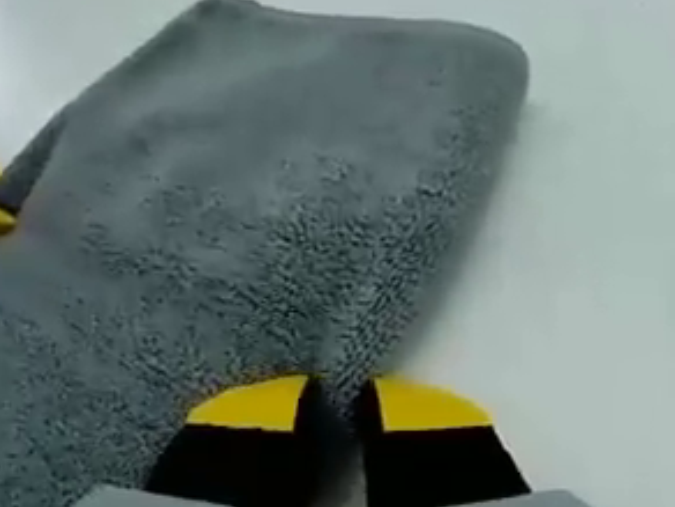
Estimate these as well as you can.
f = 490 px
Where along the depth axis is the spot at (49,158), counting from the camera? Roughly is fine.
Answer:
18 cm
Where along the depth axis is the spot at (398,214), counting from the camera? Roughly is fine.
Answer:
14 cm
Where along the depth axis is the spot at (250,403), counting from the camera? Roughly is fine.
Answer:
10 cm
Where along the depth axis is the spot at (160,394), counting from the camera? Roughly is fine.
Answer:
12 cm
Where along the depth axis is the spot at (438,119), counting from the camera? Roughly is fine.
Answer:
16 cm
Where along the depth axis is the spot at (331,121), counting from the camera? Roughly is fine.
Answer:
17 cm
